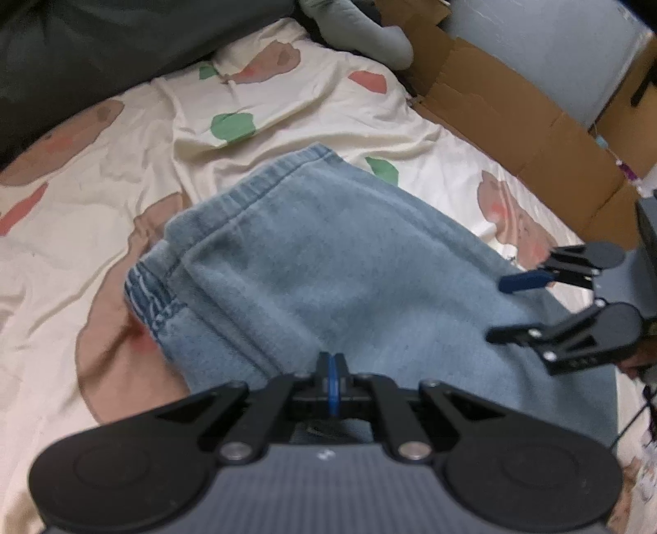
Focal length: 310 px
Depth comparison of the point at (78, 351) and the point at (540, 424): the farther is the point at (78, 351).
The distance separating the point at (78, 351) and the point at (380, 148) is roughly 37.6 cm.
Measured from the camera, the point at (366, 410) is 9.3 cm away.
The point at (380, 148) has a depth from the camera of 35.9 cm.
